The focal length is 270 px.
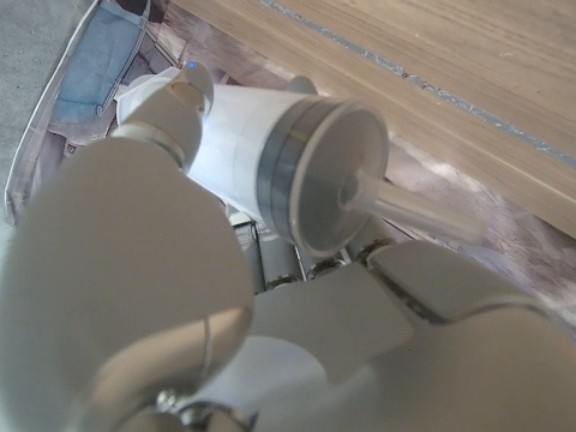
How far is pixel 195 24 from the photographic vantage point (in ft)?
2.205

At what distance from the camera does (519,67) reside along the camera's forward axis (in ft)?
0.683

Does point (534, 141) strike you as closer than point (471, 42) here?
No

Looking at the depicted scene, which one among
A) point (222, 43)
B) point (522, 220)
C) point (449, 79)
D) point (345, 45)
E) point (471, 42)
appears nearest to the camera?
point (471, 42)

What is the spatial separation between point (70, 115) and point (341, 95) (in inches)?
31.59

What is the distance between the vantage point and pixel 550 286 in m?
0.519

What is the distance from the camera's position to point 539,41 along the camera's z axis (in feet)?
0.584

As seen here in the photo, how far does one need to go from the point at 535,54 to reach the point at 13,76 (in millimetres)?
1078

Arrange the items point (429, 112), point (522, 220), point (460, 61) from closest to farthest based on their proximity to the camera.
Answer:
point (460, 61), point (429, 112), point (522, 220)

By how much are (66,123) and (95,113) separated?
90 millimetres

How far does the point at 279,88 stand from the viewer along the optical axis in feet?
1.990

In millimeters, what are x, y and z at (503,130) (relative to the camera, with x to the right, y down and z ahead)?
(219, -81, 301)

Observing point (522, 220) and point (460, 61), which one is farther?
point (522, 220)

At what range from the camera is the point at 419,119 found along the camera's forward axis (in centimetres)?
41.6

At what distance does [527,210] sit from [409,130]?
0.806ft

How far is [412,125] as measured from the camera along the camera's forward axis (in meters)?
0.458

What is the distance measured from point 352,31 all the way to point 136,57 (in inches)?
28.51

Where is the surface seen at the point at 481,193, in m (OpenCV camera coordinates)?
(0.366, -0.038, 0.552)

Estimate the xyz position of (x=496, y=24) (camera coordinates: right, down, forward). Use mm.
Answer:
(129, -110, 184)

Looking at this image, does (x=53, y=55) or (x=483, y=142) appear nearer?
(x=483, y=142)

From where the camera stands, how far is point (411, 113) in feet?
1.361

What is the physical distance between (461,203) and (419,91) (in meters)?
0.316

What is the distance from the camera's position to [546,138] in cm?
27.0
